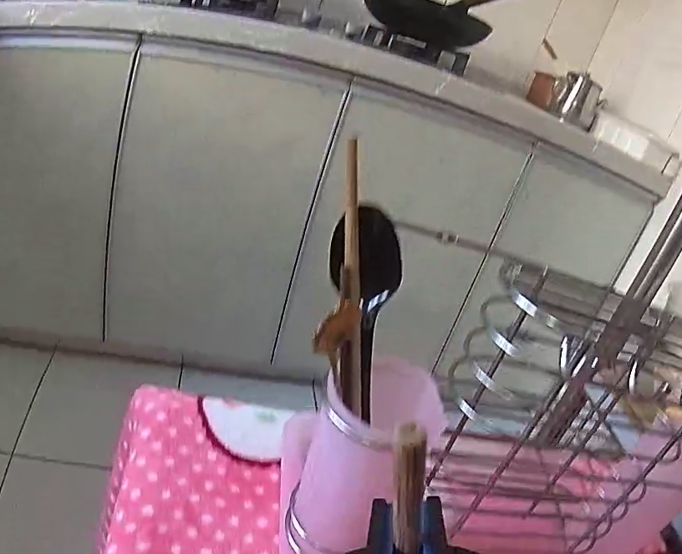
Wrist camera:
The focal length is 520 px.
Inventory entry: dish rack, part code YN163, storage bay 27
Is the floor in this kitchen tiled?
Yes, it is.
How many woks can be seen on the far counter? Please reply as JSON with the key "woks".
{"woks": 1}
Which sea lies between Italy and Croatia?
The Adriatic Sea lies between Italy and Croatia.
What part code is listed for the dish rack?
YN163
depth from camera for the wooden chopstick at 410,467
97 mm
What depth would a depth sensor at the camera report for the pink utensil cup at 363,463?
231 mm
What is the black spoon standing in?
A pink cup
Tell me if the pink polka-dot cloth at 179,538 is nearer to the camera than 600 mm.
yes
